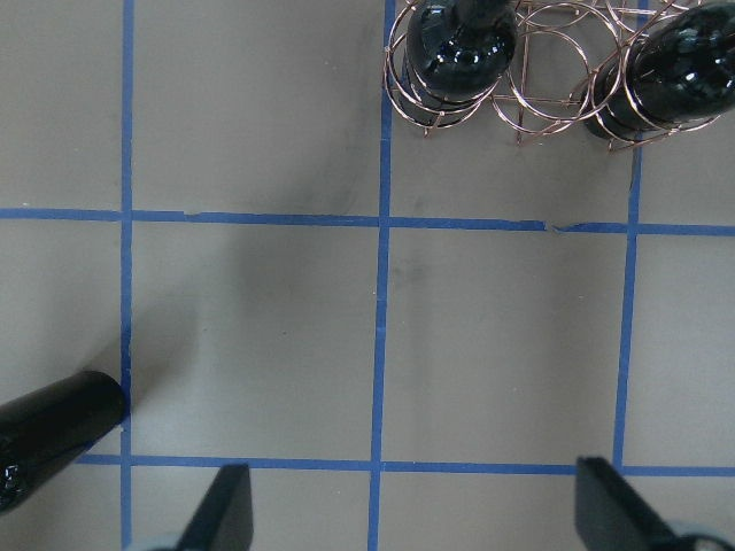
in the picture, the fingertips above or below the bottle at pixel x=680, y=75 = Below.
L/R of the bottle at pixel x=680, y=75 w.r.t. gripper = Right.
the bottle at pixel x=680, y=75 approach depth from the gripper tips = 196 millimeters.
